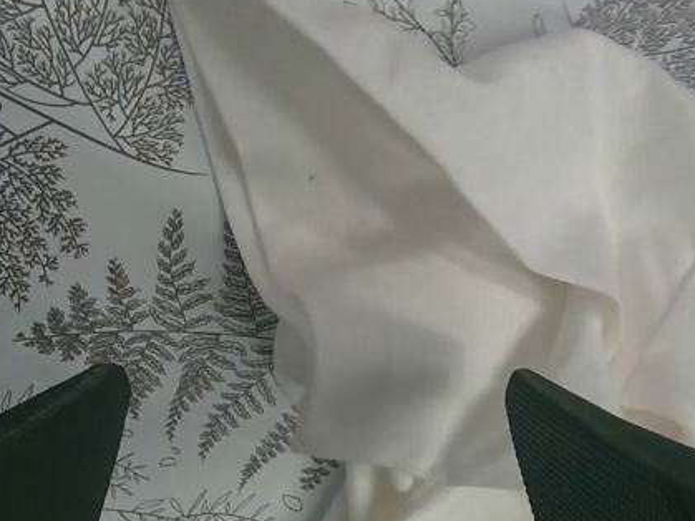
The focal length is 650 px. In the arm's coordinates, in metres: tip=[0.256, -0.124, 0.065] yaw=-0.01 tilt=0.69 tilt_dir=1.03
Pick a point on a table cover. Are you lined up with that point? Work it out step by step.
Table cover: pixel (10, 223)
Where the gripper would land if lowered straight down: (251, 321)
Gap right in the image ≈ -0.061 m
Gap up in the image ≈ 0.033 m
Image right, in the arm's axes = (cos(yaw), sin(yaw)) = (cos(-0.01), sin(-0.01)) = (1.000, -0.010)
Image up, in the arm's axes = (-sin(yaw), cos(yaw)) = (0.010, 1.000)
Move = gap right × image right + gap up × image up = -0.061 × (1.000, -0.010) + 0.033 × (0.010, 1.000) = (-0.061, 0.034) m
Goal = tip + move = (0.256, -0.124) + (-0.061, 0.034) = (0.195, -0.090) m
Length of the move = √((-0.061)² + 0.034²) = 0.070 m
Lined up (within 0.02 m)? 0.070 ≥ 0.02, so no
